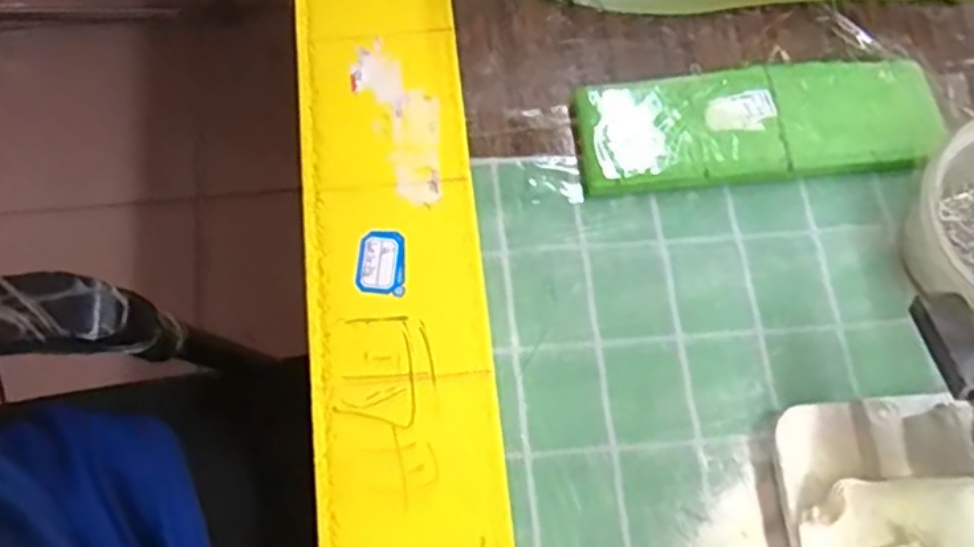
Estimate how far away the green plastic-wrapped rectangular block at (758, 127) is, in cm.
39.0
